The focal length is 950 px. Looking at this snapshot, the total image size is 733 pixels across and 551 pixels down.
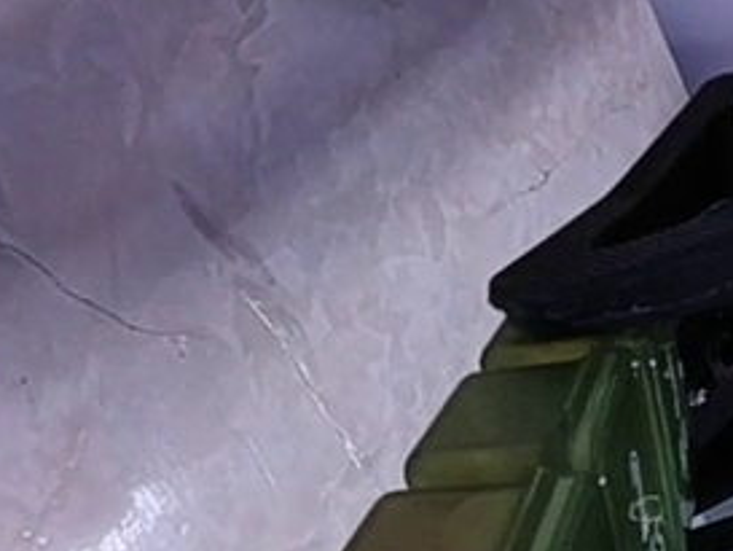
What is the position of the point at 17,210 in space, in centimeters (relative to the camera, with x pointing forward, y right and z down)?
(20.9, -8.1, -1.3)

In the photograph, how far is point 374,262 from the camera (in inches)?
12.08

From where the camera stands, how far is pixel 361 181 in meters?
0.311

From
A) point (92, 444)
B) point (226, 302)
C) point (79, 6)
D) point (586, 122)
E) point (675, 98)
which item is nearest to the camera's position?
point (92, 444)

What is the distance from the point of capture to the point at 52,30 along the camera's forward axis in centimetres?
22.4

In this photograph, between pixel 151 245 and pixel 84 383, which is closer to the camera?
pixel 84 383

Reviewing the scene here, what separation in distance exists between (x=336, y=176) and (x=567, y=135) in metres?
0.177

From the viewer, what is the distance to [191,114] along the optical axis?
25.7 cm

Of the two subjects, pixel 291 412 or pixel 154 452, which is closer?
pixel 154 452

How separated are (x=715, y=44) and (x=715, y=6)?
0.030 meters

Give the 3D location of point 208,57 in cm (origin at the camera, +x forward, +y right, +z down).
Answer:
(26.7, -4.7, -6.1)

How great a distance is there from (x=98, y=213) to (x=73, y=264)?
16 millimetres

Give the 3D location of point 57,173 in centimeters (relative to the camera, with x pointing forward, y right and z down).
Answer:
(21.9, -7.4, -2.3)

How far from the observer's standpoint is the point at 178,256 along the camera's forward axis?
0.245 metres

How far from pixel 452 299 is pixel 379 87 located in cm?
7.9

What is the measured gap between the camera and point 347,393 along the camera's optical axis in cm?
28.4

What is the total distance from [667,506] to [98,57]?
0.589ft

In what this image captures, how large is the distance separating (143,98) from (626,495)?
180mm

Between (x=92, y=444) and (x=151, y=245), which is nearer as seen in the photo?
(x=92, y=444)

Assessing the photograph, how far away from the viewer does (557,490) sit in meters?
0.091

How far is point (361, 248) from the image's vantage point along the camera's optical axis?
304 millimetres

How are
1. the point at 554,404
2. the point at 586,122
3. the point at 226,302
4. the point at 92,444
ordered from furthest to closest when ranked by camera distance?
the point at 586,122, the point at 226,302, the point at 92,444, the point at 554,404

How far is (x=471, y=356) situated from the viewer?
0.338 m
